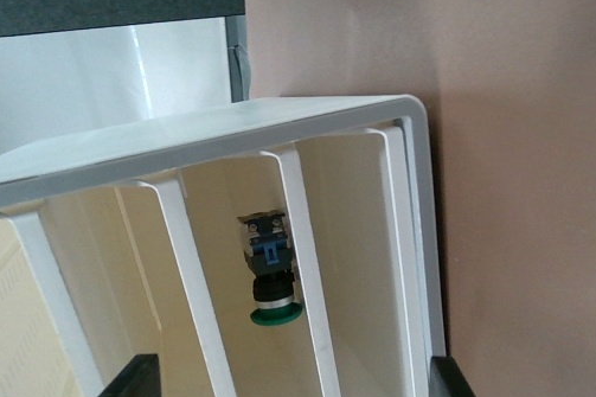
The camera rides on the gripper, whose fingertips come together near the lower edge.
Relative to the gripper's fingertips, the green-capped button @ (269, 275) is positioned 0.028 m to the left, 0.002 m up and 0.156 m forward.
